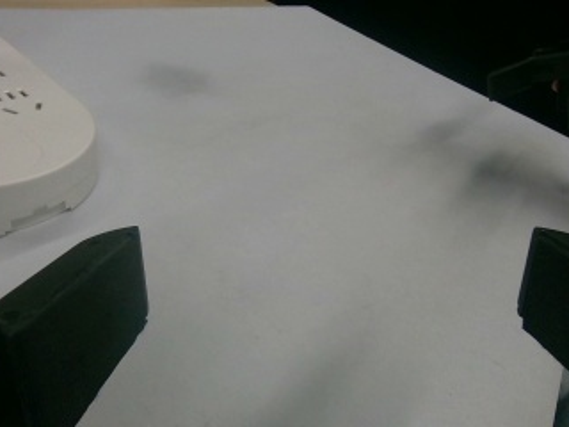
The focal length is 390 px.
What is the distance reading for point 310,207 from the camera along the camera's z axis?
25.7cm

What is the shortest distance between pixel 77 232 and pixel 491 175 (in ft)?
1.142

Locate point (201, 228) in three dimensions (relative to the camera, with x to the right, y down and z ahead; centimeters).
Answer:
(-4.6, 0.9, 21.9)

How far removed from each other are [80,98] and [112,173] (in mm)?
86

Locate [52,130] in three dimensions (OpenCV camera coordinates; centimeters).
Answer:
(-11.5, -4.1, 19.5)

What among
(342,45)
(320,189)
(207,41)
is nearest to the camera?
(320,189)

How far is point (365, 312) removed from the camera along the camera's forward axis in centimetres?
20.4

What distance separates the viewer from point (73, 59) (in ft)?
1.036

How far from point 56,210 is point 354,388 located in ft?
0.542

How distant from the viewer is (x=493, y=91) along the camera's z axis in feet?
1.075

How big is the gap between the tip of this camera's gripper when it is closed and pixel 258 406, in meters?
0.085

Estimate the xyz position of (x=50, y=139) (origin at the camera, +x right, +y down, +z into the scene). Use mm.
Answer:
(-114, -36, 191)

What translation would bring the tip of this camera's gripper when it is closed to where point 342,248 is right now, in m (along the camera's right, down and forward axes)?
(0.022, 0.014, 0.123)

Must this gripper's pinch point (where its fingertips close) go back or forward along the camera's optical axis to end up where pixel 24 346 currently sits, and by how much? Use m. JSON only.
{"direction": "back", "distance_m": 0.058}

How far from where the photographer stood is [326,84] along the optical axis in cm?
41.5

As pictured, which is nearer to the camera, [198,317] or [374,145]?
[198,317]

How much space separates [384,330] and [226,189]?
12.7 cm

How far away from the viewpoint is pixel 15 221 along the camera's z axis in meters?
0.177

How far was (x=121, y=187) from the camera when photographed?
22.6cm

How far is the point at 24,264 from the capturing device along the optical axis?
17.6cm

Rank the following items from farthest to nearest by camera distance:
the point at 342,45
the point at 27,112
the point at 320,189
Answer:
the point at 342,45 > the point at 320,189 > the point at 27,112

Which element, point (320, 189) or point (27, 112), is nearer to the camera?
point (27, 112)

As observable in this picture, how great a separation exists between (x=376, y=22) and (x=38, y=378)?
844 mm

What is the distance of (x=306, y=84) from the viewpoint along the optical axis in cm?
40.1

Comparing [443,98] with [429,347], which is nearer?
[429,347]

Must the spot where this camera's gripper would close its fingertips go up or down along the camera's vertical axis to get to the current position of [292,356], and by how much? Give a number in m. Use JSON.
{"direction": "down", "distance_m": 0.058}

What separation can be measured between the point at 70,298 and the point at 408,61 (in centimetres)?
59.1
